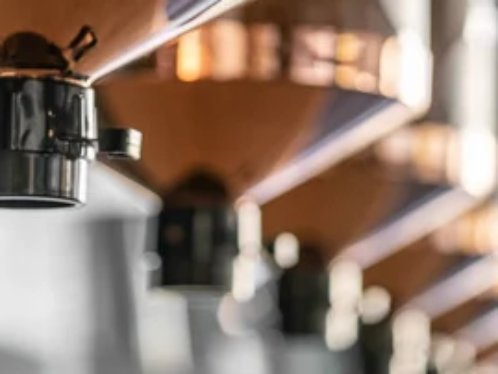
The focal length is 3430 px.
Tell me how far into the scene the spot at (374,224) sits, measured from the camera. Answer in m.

1.78

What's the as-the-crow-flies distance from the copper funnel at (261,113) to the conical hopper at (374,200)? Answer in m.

0.25

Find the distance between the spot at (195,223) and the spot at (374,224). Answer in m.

0.22

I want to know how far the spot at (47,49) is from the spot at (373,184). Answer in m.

0.54

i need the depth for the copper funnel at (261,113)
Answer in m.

1.54

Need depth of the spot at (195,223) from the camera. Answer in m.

1.59

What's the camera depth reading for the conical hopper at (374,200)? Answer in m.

1.77

